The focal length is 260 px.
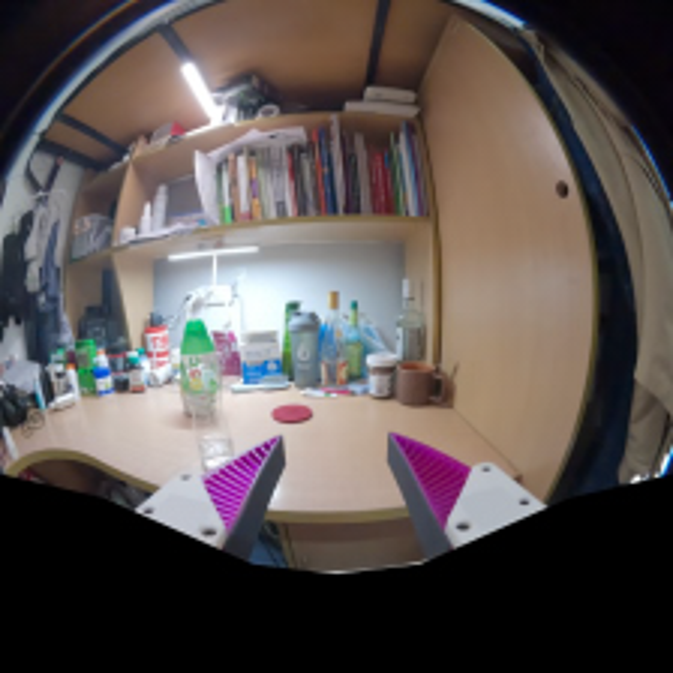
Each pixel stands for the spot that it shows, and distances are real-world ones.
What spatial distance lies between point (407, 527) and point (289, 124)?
1102 millimetres

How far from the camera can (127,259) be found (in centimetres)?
66.6

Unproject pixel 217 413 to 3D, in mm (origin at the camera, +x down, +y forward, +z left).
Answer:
(111, 337, 170)

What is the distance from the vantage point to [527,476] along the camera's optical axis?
0.27 m

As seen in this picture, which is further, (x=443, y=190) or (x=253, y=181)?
(x=253, y=181)

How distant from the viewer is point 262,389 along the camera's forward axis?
72.1 centimetres

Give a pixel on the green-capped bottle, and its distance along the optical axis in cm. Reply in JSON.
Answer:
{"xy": [199, 365], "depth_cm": 31.5}

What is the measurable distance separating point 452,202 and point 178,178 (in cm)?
102.0

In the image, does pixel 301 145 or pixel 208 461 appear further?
pixel 301 145

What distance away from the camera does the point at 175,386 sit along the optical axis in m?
0.72

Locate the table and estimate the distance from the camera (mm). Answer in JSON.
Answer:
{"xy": [331, 452], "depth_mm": 415}

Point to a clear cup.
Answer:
(211, 449)

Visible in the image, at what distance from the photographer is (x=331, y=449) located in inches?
16.69

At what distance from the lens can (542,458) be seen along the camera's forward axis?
246mm

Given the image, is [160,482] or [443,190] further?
[443,190]

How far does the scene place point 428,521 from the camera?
2.85 inches

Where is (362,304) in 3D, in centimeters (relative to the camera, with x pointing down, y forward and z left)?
(-11.9, 102.9, -10.0)

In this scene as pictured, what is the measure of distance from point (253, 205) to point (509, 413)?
74.9 cm

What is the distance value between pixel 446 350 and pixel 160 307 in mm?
1128

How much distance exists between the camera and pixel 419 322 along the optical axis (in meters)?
0.71
